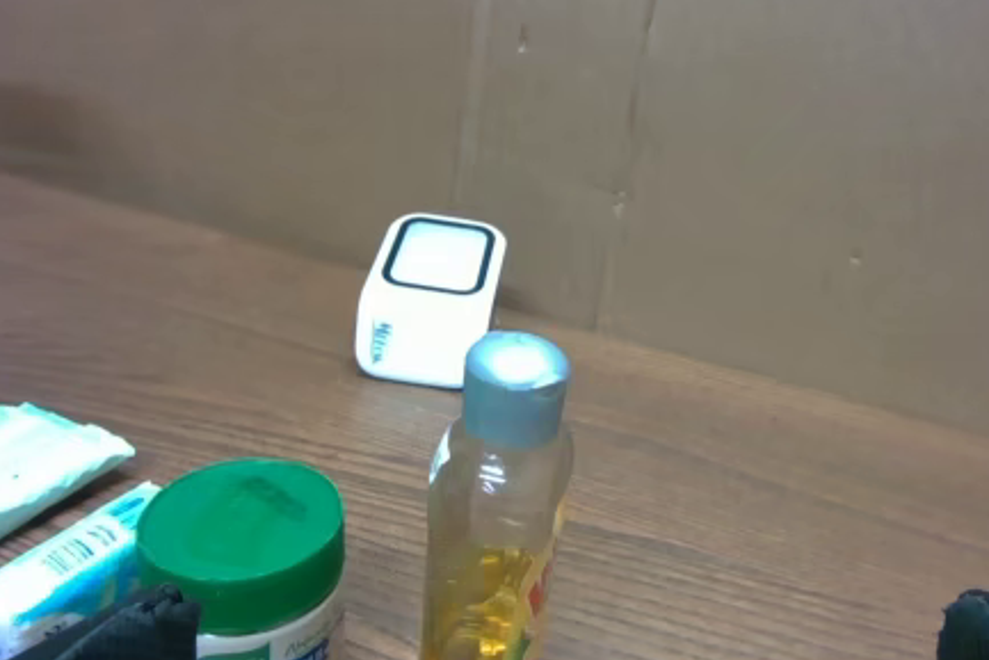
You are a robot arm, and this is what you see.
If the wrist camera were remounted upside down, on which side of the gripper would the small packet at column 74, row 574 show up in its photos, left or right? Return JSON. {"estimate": "right"}
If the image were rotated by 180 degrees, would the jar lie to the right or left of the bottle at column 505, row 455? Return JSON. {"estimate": "right"}
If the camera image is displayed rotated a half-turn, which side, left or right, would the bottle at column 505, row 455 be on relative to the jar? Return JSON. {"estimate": "left"}
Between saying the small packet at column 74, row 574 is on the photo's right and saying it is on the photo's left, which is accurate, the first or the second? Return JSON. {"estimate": "the second"}
